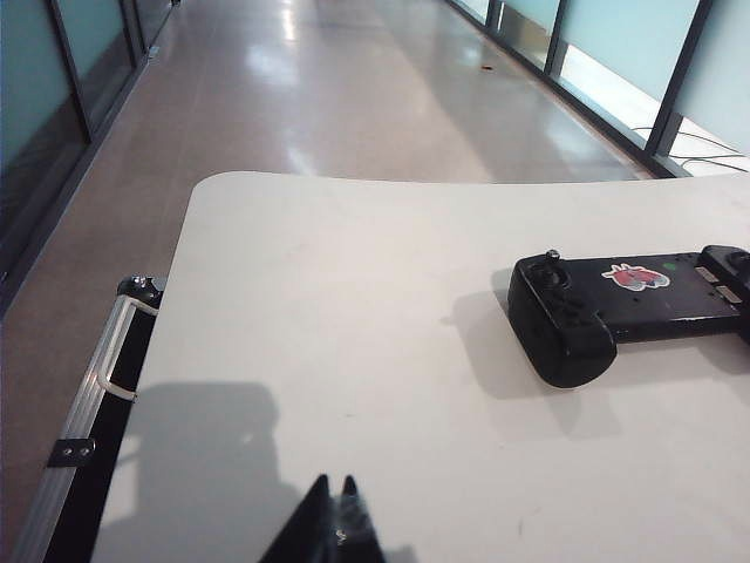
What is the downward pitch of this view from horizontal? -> ~38°
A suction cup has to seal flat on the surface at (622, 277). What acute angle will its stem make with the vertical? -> ~1°
